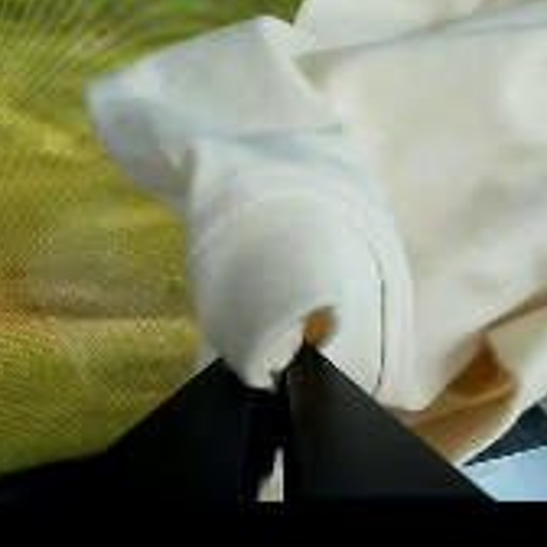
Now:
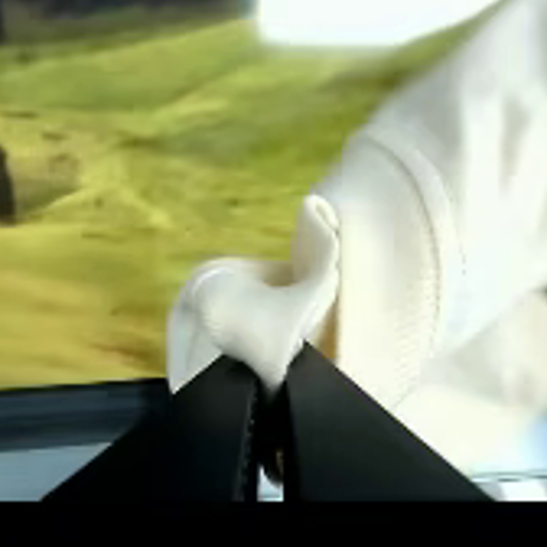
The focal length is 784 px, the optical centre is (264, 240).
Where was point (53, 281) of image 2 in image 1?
out of view
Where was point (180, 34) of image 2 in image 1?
out of view
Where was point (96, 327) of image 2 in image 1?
out of view
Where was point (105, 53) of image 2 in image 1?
out of view
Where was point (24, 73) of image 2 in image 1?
out of view
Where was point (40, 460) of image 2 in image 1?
out of view
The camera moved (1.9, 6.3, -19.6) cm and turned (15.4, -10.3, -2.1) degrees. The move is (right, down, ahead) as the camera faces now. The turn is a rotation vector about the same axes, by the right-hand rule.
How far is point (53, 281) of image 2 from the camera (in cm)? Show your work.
Match in image 1: out of view, so can't triangulate
Depth by eye ≈ 40.3 cm
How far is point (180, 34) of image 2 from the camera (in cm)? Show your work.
Match in image 1: out of view, so can't triangulate
Depth by eye ≈ 39.8 cm
